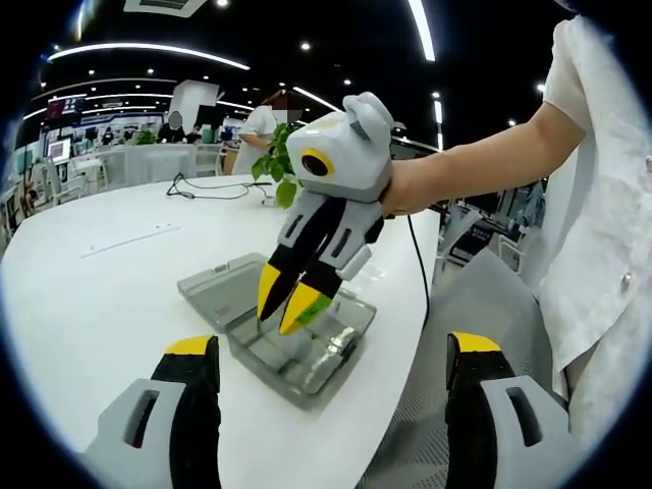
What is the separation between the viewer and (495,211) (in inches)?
105.23

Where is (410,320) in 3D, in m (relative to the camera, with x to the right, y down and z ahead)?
(0.136, 0.132, 0.334)

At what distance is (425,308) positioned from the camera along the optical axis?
14.71 inches

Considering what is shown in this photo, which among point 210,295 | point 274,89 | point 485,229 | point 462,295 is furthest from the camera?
point 274,89

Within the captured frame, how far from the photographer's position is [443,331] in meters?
0.286

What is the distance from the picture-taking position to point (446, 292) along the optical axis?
14.65 inches

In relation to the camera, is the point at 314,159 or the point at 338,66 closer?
the point at 314,159

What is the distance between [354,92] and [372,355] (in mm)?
5168

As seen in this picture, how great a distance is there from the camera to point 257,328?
236mm

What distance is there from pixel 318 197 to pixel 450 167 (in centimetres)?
14.5

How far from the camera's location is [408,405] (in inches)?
7.62

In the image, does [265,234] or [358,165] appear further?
[265,234]

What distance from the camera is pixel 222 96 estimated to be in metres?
4.022

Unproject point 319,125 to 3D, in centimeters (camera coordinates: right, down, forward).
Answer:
(-0.8, -8.6, 14.1)

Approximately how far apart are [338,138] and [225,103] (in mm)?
6011

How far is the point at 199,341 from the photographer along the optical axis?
3.22 inches

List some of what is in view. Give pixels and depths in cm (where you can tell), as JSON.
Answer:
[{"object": "clear divider", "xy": [302, 346]}, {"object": "open plastic box", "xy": [209, 291], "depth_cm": 25.1}, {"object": "white table", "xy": [92, 295]}]

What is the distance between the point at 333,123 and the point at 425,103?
4968mm
